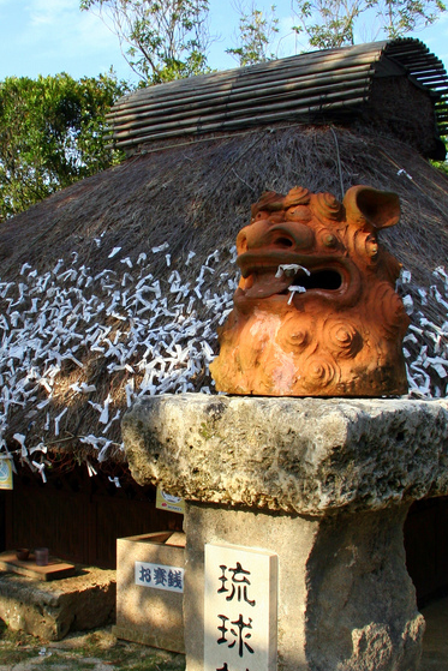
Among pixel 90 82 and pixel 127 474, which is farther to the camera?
pixel 90 82

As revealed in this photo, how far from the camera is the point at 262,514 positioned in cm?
283

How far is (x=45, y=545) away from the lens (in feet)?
23.7

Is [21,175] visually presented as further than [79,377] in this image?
Yes

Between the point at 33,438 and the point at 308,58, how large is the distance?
4743 mm

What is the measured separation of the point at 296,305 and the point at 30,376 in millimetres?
3266

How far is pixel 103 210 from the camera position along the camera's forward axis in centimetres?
742

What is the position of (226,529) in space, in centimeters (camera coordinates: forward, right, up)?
(293, 1, -70)

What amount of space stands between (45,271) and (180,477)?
440 centimetres

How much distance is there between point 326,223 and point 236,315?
1.68ft

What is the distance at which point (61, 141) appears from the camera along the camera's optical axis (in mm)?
13905

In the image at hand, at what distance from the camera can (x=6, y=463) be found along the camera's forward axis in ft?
19.5

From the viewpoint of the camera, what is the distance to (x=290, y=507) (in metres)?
2.60

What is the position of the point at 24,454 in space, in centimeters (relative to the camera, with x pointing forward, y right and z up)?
(544, -135, -80)

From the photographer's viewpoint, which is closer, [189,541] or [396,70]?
[189,541]

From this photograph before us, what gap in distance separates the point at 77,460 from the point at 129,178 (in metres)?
3.57

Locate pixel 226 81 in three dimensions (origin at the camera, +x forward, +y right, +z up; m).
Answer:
(8.49, 0.02, 2.64)

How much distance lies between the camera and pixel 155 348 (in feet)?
17.6

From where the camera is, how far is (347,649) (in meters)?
2.90

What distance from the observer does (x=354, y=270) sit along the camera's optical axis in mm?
3094

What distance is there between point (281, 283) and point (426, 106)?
6.35 metres

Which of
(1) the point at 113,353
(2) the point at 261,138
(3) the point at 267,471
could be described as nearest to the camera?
(3) the point at 267,471

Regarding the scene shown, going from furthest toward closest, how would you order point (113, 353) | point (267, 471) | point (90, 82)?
point (90, 82), point (113, 353), point (267, 471)
